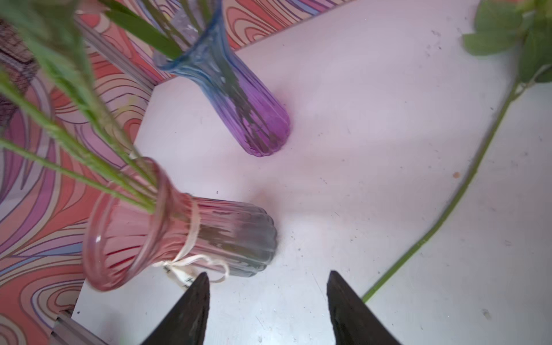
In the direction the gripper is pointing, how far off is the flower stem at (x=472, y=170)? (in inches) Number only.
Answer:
5.5
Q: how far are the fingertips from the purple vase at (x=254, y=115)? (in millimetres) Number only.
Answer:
237
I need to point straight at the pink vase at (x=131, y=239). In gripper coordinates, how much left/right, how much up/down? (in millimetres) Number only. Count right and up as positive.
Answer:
(-125, -49)
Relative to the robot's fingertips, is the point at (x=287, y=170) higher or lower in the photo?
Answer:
higher
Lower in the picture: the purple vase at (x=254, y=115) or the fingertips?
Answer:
the fingertips
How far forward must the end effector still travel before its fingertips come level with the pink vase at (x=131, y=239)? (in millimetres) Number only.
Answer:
77
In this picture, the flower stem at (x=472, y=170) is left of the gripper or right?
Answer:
right
